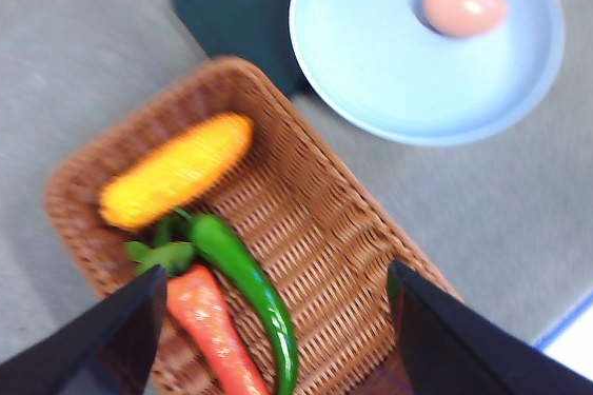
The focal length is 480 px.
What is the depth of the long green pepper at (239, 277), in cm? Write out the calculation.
Actual size ≈ 14.1 cm
Edges: (208, 214), (294, 385)
Size in the image = √((294 - 208)² + (385 - 214)²) = 191 px
Distance from the camera = focal length × actual size / size in the image = 480 × 14.1 / 191 = 35.4 cm
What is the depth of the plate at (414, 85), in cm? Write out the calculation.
Actual size ≈ 23.7 cm
Edges: (290, 26), (562, 26)
Size in the image = 562 - 290 = 272 px
Distance from the camera = focal length × actual size / size in the image = 480 × 23.7 / 272 = 41.8 cm
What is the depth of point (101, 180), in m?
0.388
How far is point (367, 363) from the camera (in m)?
0.369
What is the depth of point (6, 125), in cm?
45.1
